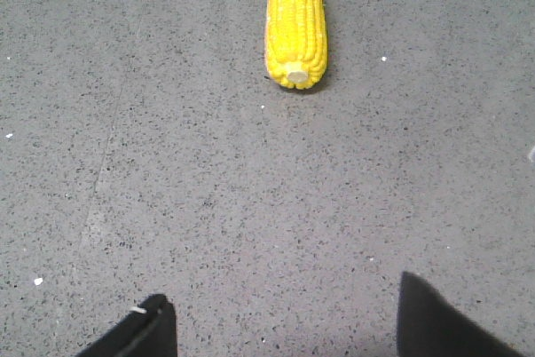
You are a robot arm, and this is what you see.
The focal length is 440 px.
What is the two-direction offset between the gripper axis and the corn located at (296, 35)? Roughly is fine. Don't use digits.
Right one centimetre, up seven centimetres
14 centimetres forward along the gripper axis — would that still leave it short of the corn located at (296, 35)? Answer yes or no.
Yes
